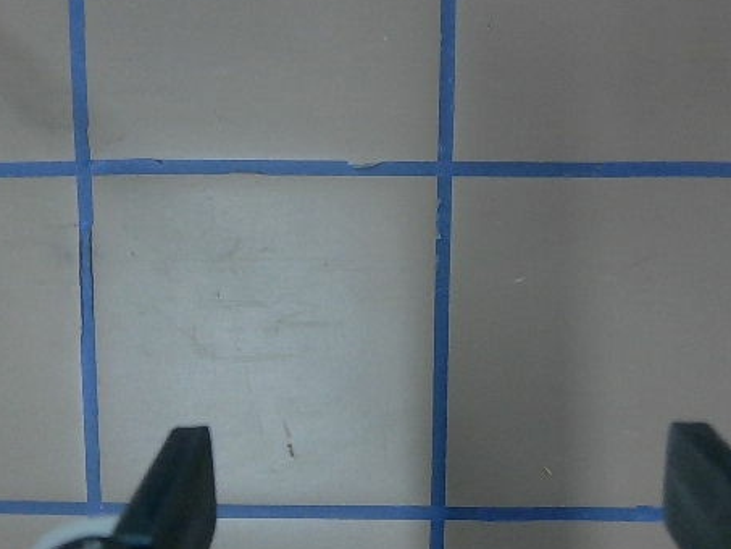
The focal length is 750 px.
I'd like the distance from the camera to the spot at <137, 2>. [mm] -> 487 mm
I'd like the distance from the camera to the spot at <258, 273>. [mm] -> 509 mm
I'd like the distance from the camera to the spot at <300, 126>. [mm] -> 493 mm
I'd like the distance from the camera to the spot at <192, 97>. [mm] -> 494 mm
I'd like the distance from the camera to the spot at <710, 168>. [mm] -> 487 mm
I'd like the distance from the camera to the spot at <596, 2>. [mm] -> 486 mm
